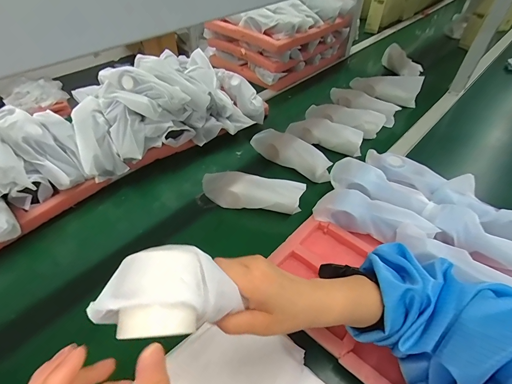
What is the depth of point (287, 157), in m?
0.65
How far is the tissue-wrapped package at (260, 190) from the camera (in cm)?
58.8
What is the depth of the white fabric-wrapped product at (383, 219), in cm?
51.9
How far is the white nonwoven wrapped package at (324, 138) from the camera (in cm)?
73.6
